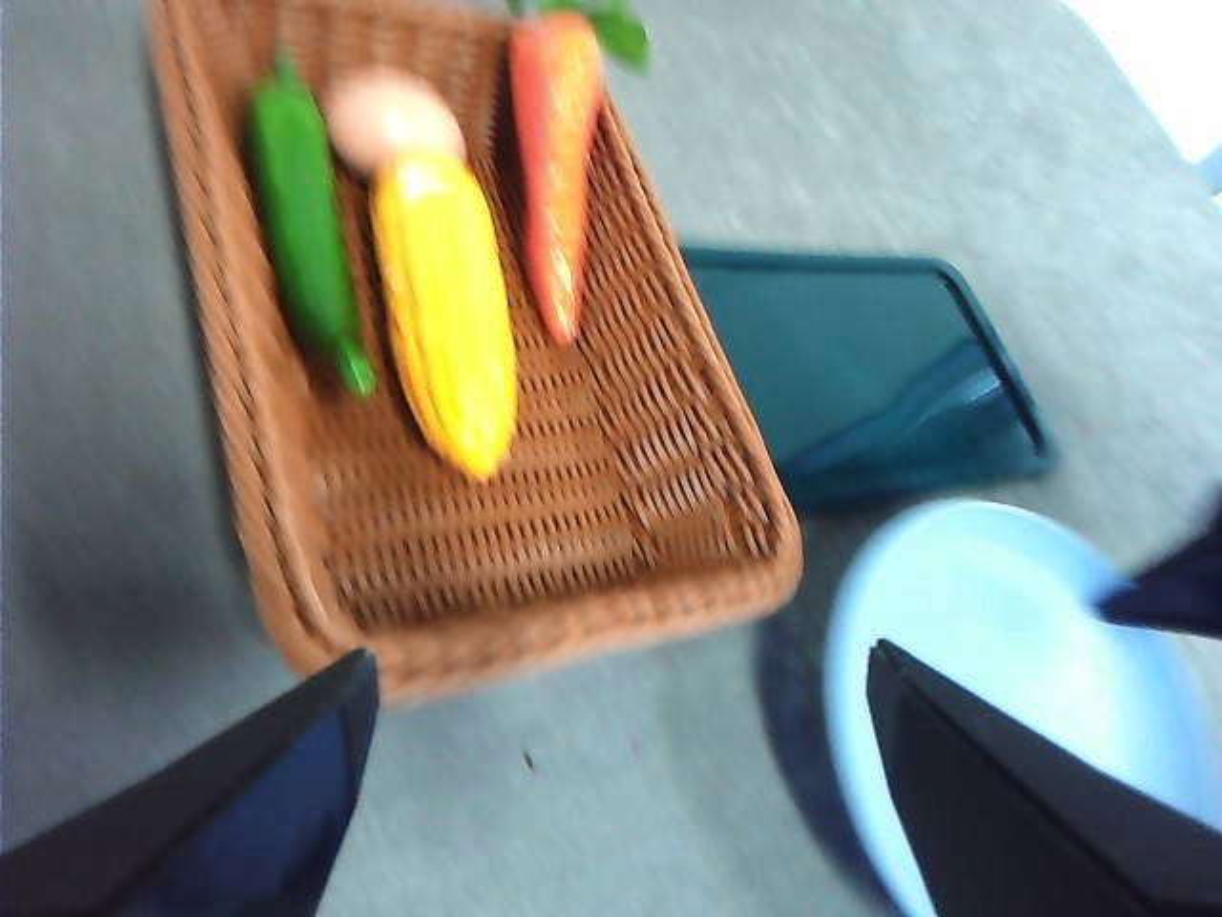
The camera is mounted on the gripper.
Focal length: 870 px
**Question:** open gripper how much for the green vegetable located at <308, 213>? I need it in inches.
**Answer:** 1.1 in.

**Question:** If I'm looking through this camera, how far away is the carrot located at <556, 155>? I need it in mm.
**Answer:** 389 mm.

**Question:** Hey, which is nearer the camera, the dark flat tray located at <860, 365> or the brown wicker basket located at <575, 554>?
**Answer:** The brown wicker basket.

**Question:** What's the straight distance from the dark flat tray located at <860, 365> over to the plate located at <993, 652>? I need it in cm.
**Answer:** 17.4 cm.

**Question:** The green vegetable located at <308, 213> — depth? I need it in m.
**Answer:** 0.336 m.

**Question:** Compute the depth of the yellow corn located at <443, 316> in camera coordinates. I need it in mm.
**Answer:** 321 mm.

